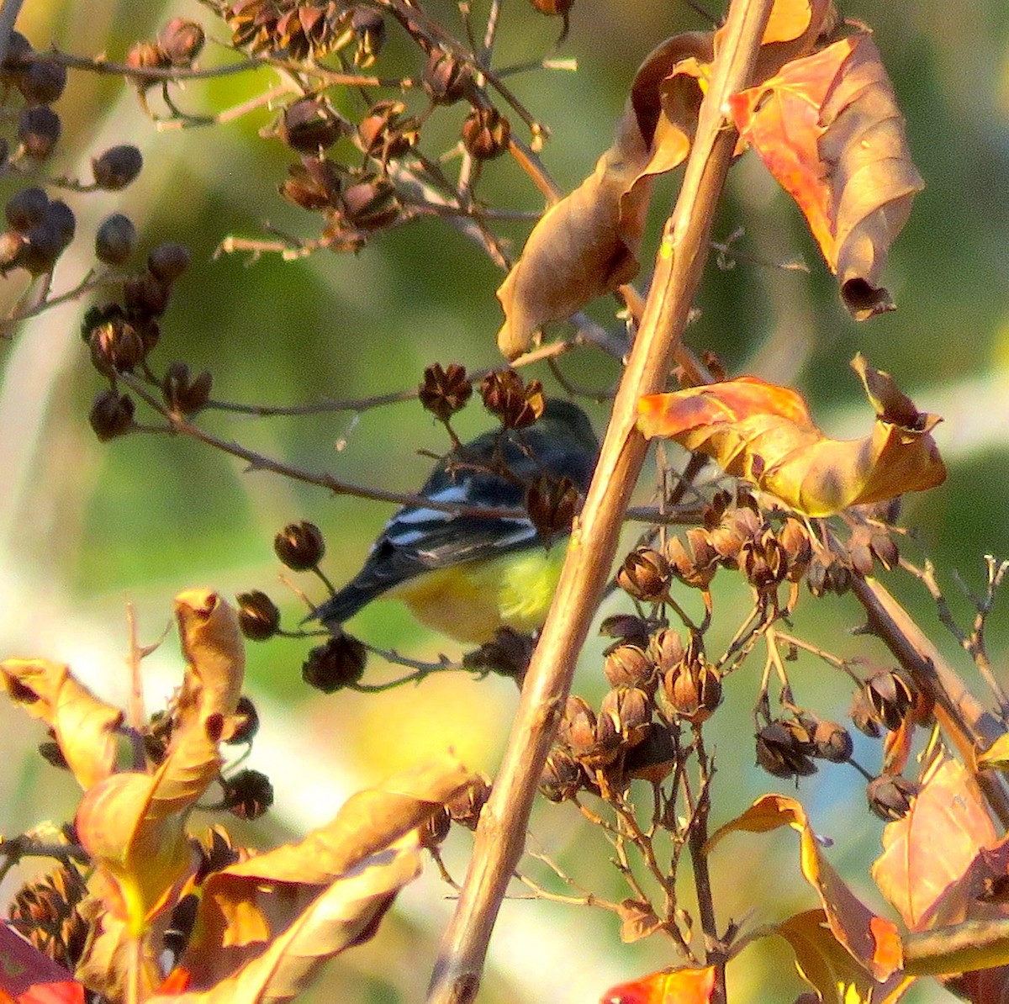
<question>Is the breadth of the brown seed capsule at (311, 125) smaller than 2 cm? Yes or no?</question>
<answer>yes</answer>
<question>Give me the depth of the crape myrtle seed pod at (335, 664). In cm, please. Number only.</question>
<answer>37.8</answer>
<question>Would the dried seed pod at (511, 398) go between two walls 2.6 cm apart? Yes or no?</question>
<answer>yes</answer>
